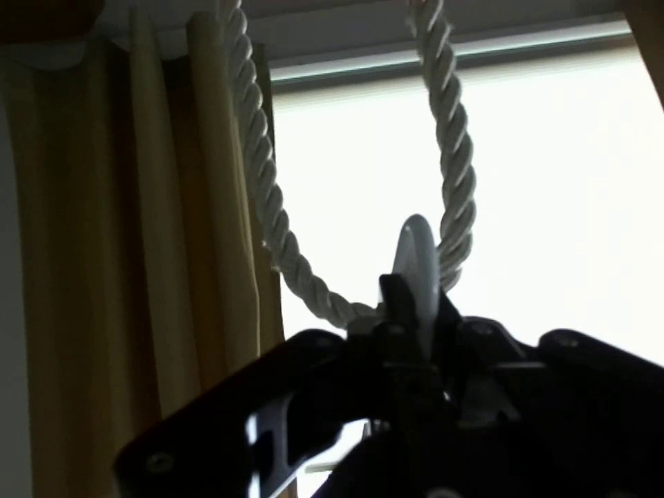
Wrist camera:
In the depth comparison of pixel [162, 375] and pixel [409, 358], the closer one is pixel [409, 358].
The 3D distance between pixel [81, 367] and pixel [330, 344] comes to 41.8 inches.
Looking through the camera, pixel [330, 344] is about 4.6 inches away.
